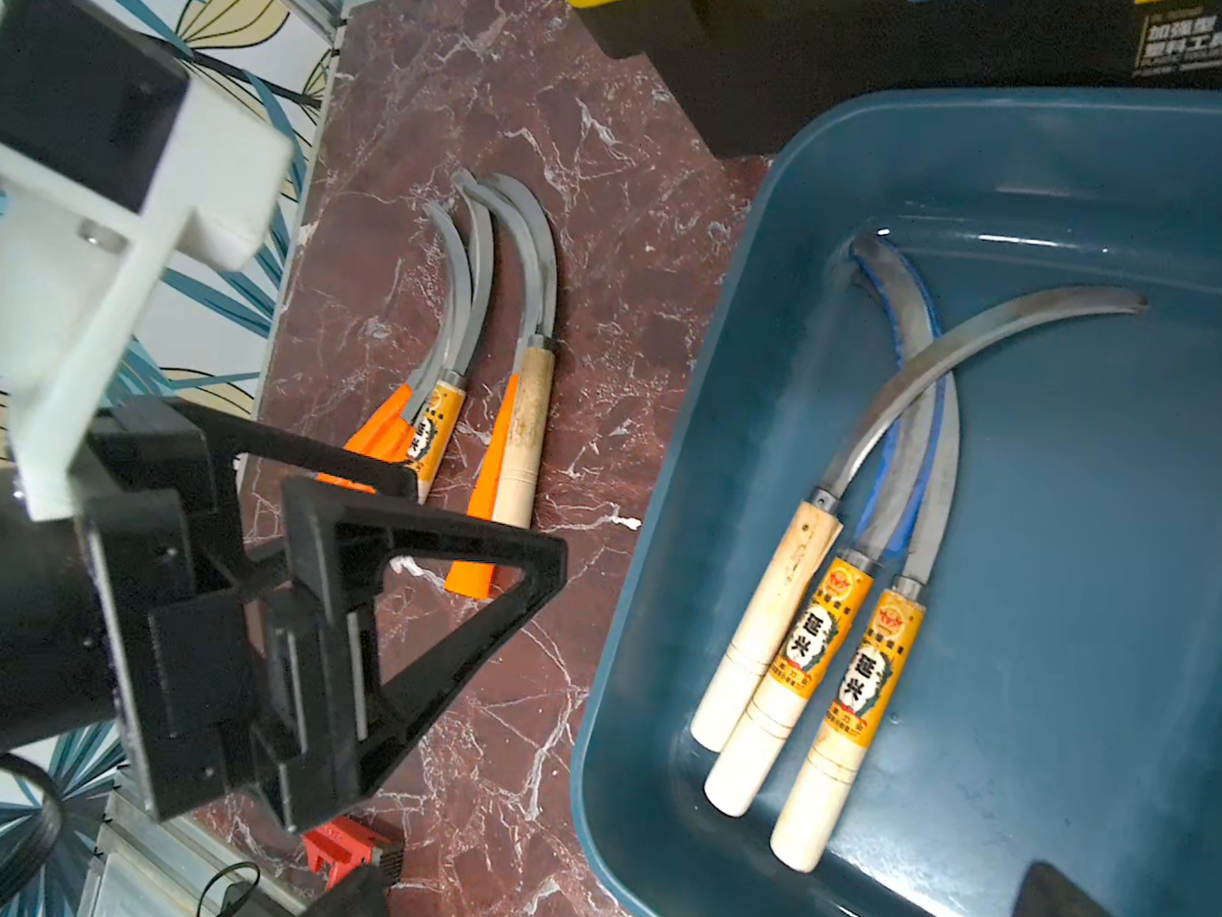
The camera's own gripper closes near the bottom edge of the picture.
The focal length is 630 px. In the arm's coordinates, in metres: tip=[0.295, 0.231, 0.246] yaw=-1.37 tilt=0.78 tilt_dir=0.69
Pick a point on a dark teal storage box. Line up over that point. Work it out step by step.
Dark teal storage box: pixel (1209, 451)
Spot straight below the gripper: (899, 749)
Error right in the image ~ 0.131 m
Error up in the image ~ 0.119 m
Image right, in the arm's axes = (cos(yaw), sin(yaw)) = (cos(-1.37), sin(-1.37)) = (0.199, -0.980)
Image up, in the arm's axes = (-sin(yaw), cos(yaw)) = (0.980, 0.199)
Move = error right * image right + error up * image up = 0.131 * (0.199, -0.980) + 0.119 * (0.980, 0.199) = (0.143, -0.105) m
New position = tip + move = (0.295, 0.231) + (0.143, -0.105) = (0.438, 0.126) m
Length of the move = sqrt(0.143**2 + (-0.105)**2) = 0.177 m
Lined up before moving (within 0.02 m)? 0.177 >= 0.02, so no
